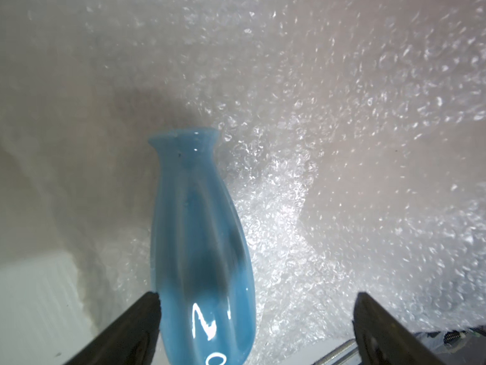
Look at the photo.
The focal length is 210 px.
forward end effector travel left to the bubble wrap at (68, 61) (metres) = 0.057
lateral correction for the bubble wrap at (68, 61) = left
